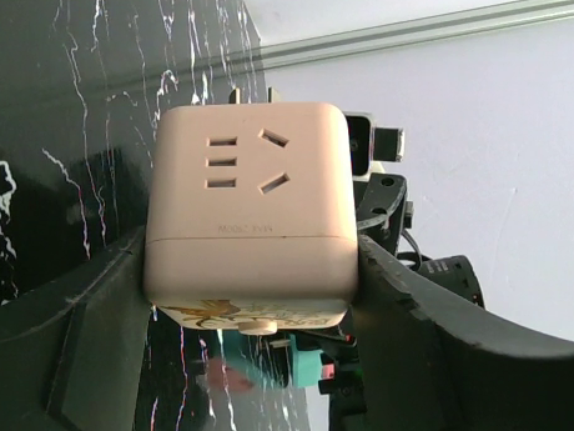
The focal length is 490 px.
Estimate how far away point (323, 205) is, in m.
0.127
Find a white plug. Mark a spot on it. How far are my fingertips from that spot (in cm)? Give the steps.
Where the fingertips would meet: pixel (253, 249), depth ≈ 14.9 cm
White plug: pixel (251, 250), depth ≈ 12.3 cm
Ahead = object depth − fingertip depth = 12.3 − 14.9 = -2.6 cm
Right of the fingertips ≈ 0.0 cm
Down from the fingertips ≈ -0.3 cm
Straight-line distance = √(ahead² + right² + down²) = √((-2.6)² + 0.0² + (-0.3)²) = 2.6 cm
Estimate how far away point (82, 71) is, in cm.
17.2
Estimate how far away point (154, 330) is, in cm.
20.1
